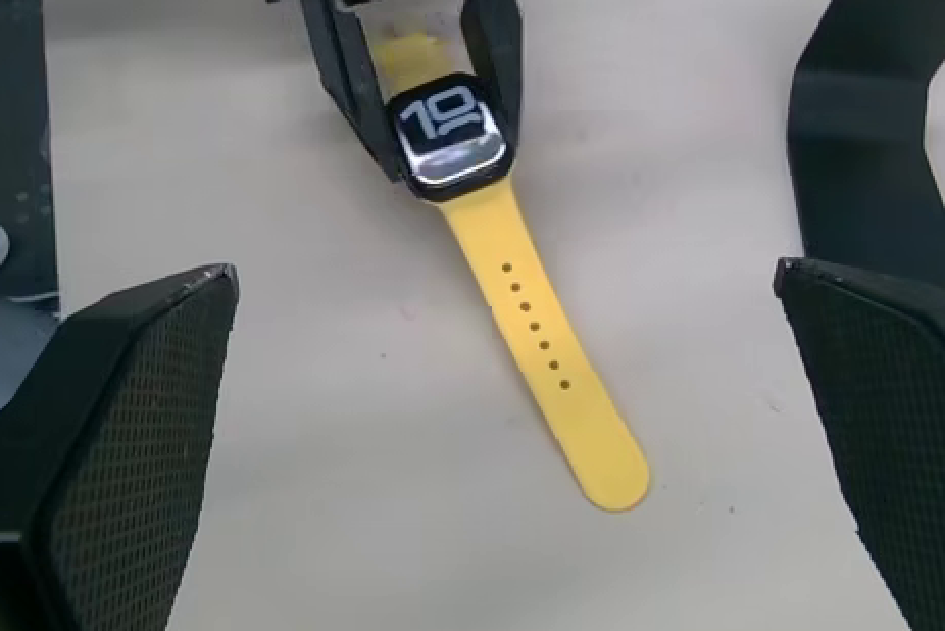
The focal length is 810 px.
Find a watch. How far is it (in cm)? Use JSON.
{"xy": [456, 152], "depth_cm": 24.0}
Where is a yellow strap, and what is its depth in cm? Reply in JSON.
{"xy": [488, 223], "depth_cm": 25.7}
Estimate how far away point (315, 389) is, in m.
0.24
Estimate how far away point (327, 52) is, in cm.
24.3
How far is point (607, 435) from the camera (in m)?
0.23
